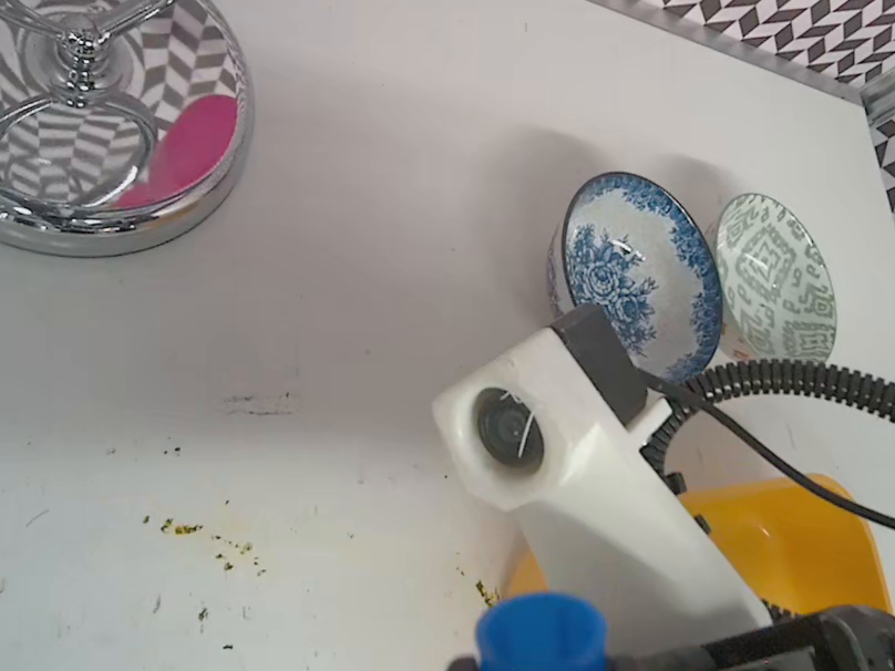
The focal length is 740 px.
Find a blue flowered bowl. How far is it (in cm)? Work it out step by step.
Pixel: (631, 261)
Edges: (563, 220), (721, 322)
Size in pixels = sqrt((721 - 563)^2 + (322 - 220)^2) = 188 px
Real size ≈ 11.3 cm
Depth = focal length * real size / size in pixels = 740 * 11.3 / 188 = 44.5 cm
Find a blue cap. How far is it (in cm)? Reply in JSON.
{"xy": [543, 636], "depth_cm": 9.1}
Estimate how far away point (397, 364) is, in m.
0.391
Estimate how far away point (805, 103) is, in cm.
72.9
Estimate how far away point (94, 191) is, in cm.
31.9
